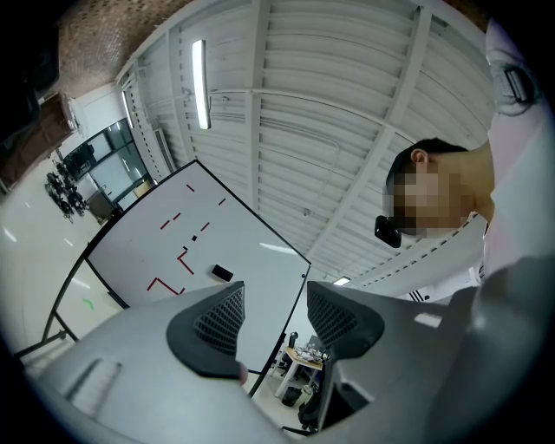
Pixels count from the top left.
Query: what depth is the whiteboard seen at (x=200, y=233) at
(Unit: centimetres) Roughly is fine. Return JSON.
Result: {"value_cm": 66}
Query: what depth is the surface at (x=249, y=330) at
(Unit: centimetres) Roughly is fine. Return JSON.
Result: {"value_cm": 61}
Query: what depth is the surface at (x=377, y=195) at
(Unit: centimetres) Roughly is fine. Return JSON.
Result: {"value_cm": 155}
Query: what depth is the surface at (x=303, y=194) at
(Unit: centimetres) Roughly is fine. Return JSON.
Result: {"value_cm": 215}
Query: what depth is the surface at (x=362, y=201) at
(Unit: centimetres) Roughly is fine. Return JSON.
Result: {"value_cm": 173}
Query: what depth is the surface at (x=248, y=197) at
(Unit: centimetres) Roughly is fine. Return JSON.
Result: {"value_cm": 256}
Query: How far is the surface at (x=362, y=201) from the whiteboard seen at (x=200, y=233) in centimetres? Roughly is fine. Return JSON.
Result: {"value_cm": 202}
